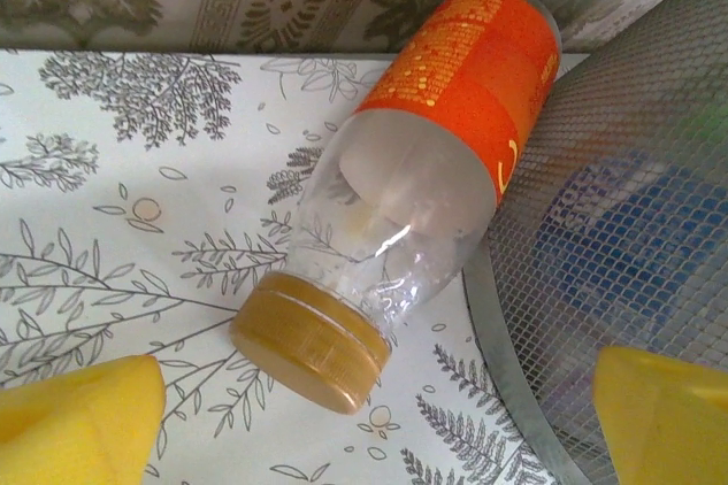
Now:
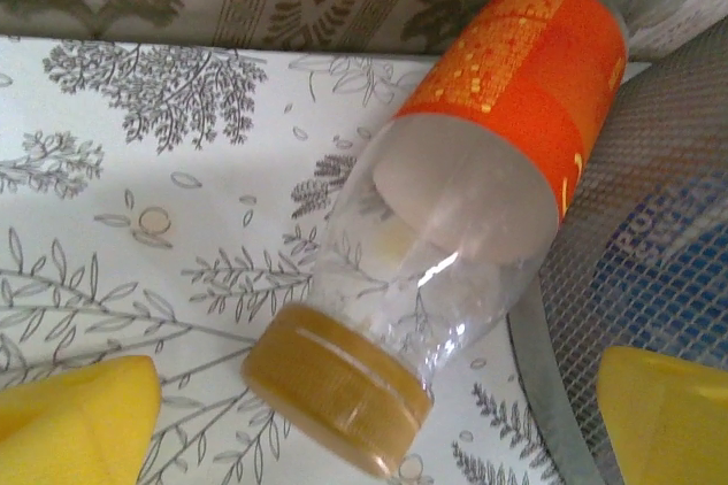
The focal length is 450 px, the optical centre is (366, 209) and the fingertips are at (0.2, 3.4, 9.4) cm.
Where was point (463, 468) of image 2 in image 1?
[427, 416]
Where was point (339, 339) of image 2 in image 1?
[311, 298]
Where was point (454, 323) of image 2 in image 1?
[408, 285]
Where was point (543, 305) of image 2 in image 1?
[493, 272]
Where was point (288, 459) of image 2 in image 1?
[272, 409]
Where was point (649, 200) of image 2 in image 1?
[574, 177]
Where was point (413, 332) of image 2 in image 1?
[373, 292]
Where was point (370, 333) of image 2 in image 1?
[336, 293]
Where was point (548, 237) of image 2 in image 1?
[487, 212]
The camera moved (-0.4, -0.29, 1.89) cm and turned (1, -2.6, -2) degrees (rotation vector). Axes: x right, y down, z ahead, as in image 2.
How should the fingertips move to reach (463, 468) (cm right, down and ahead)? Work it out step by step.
Same point in image 1: (427, 416)
Lens distortion: small
With the camera's turn undone = (427, 416) rotated by (-1, 2.6, 2) degrees = (441, 429)
Disparity in y = 429 - 468 = -39 px
Pixels from centre = 429 - 209 = 220 px
Depth = (focal length × move down - pixels from centre × move ahead) / disparity = (450 × (-0.29) - 220 × 1.89) / (-39) = (-130.5 - 415.8) / (-39) = -546.3 / (-39) = 14.0 cm
Right of the camera ≈ 3.1 cm
Down from the camera ≈ 8.2 cm
From the fingertips = (right, down, depth) - fingertips = (3.1, 8.2, 14.0) - (0.2, 3.4, 9.4) = (2.9, 4.8, 4.6) cm
Between the fingers? no
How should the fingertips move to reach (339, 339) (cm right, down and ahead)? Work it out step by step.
Same point in image 1: (311, 298)
Lens distortion: small
With the camera's turn undone = (311, 298) rotated by (-1, 2.6, 2) degrees = (328, 304)
Disparity in y = 304 - 339 = -35 px
Pixels from centre = 304 - 209 = 95 px
Depth = (focal length × move down - pixels from centre × move ahead) / disparity = (450 × (-0.29) - 95 × 1.89) / (-35) = (-130.5 - 179.55) / (-35) = -310.05 / (-35) = 8.9 cm
Right of the camera = (x - centre x) × depth / focal length = (339 - 366) × 8.9 / 450 = -0.5 cm
Down from the camera = (y - centre y) × depth / focal length = (339 - 209) × 8.9 / 450 = 2.6 cm
From the fingertips = (right, down, depth) - fingertips = (-0.5, 2.6, 8.9) - (0.2, 3.4, 9.4) = (-0.7, -0.8, -0.5) cm
Between the fingers? maybe
